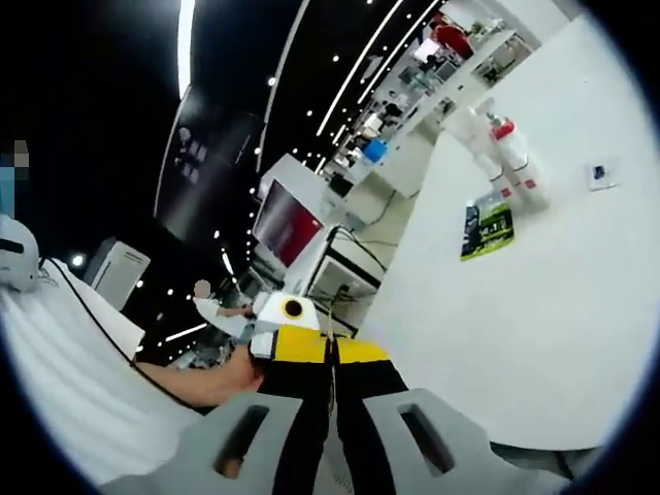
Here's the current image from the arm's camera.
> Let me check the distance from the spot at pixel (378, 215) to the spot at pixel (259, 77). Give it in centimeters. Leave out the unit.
301.2
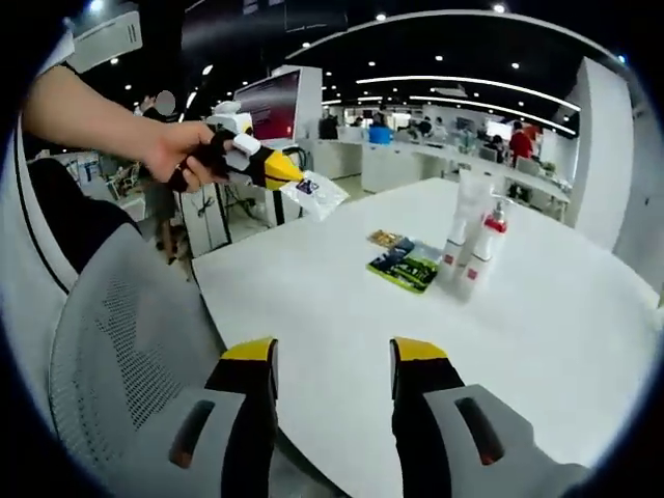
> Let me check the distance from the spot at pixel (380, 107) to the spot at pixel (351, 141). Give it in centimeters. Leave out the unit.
273.7
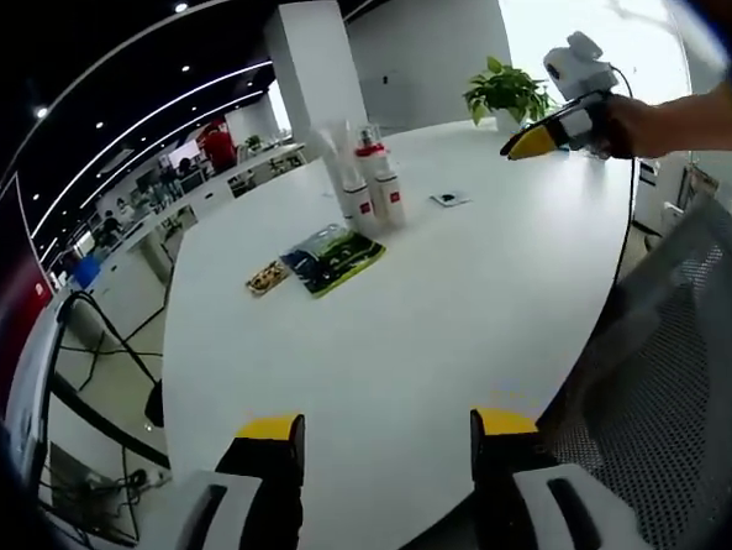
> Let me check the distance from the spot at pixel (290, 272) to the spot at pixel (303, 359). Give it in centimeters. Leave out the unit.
15.7
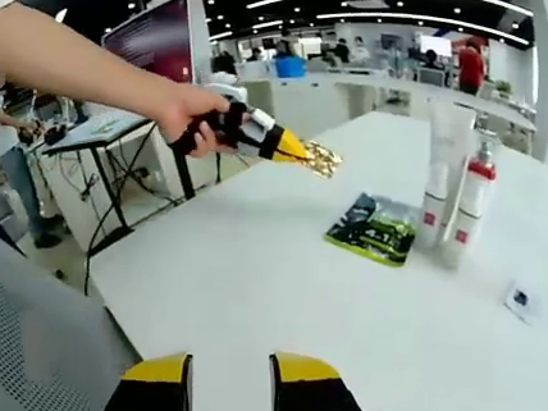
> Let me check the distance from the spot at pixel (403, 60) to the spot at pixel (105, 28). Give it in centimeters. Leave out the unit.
572.1
